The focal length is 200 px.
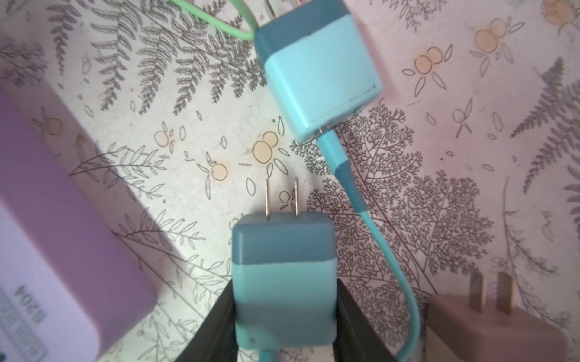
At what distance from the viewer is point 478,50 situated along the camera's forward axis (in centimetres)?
10.9

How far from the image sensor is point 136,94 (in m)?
0.106

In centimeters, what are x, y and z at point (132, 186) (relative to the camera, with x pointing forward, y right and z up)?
(10.4, -7.9, -0.5)

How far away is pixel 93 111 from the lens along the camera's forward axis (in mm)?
105

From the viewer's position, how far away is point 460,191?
0.348 ft

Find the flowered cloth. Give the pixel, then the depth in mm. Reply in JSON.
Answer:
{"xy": [194, 147], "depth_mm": 105}

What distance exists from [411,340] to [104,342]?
0.127 metres

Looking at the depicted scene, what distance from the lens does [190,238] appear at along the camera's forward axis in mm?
103

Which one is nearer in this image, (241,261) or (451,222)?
(241,261)

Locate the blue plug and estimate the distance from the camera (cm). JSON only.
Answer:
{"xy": [282, 250], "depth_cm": 7.7}

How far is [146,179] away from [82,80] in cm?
6.0

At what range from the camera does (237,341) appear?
78mm

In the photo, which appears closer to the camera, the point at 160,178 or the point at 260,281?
the point at 260,281

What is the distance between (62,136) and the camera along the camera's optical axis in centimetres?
10.5

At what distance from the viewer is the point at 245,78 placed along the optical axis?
10.7cm

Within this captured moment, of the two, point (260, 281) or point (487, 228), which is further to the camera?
point (487, 228)

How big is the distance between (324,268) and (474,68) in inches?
5.00

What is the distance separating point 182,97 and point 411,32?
0.414 feet

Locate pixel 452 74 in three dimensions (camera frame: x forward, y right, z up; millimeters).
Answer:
(109, 89, 51)

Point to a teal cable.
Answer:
[370,225]
